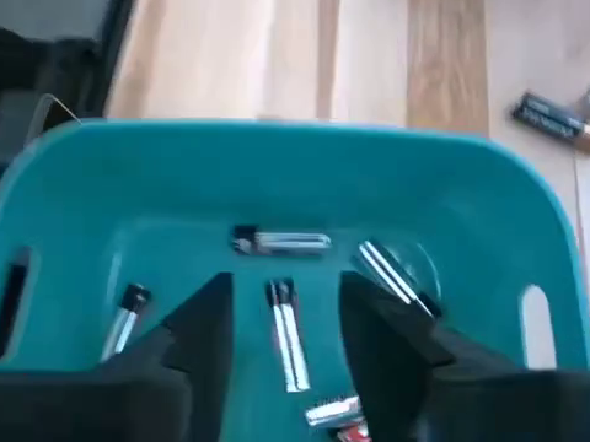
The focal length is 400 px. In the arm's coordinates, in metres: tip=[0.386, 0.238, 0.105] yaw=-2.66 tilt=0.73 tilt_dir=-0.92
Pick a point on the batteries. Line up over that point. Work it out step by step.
Batteries: at (284, 241)
Where the gripper would land: (295, 326)
Offset right in the image ≈ -0.004 m
Offset up in the image ≈ 0.043 m
Image right, in the arm's axes = (cos(yaw), sin(yaw)) = (cos(-2.66), sin(-2.66)) = (-0.886, -0.463)
Image up, in the arm's axes = (-sin(yaw), cos(yaw)) = (0.463, -0.886)
Move = offset right · image right + offset up · image up = -0.004 · (-0.886, -0.463) + 0.043 · (0.463, -0.886) = (0.023, -0.036) m
Goal = tip + move = (0.386, 0.238) + (0.023, -0.036) = (0.409, 0.202) m
Distance to move = √(0.023² + (-0.036)²) = 0.043 m
Lined up already (within 0.02 m)? 0.043 ≥ 0.02, so no
